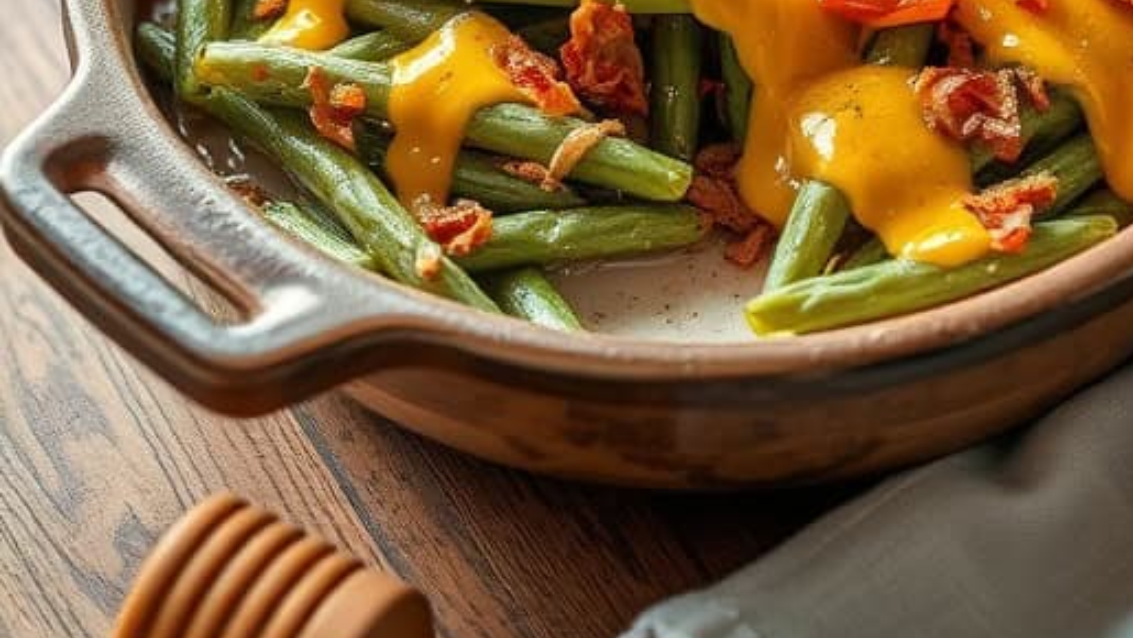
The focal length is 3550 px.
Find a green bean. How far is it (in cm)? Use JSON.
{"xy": [480, 126], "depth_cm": 69.0}
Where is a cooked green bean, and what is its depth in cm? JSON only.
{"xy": [916, 282], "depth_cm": 65.6}
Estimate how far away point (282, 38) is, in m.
0.71
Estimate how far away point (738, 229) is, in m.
0.70
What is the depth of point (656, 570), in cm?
67.4
